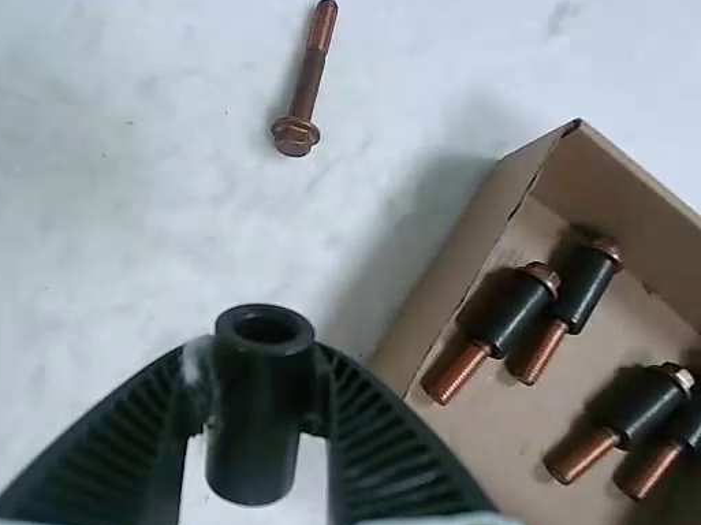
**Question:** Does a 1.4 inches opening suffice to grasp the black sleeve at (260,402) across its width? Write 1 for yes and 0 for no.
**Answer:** 1

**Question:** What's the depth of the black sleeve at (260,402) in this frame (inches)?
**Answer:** Roughly 4.6 inches.

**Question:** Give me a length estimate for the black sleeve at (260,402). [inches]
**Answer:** Roughly 1.6 inches.

